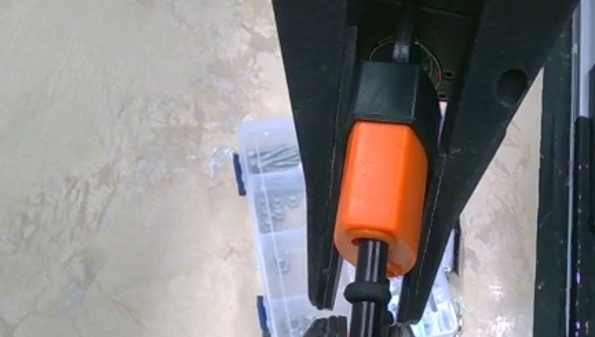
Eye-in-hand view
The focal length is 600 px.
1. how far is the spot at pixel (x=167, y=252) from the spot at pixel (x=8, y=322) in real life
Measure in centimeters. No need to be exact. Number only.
12
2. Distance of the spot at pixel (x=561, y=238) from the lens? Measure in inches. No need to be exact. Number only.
20
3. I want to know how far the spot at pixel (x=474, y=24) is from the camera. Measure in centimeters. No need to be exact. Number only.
14
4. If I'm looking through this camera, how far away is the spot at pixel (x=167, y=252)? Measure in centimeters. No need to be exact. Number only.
48
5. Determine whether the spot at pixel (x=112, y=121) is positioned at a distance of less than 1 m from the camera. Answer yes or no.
Yes
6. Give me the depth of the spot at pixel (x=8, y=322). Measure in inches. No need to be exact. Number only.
18
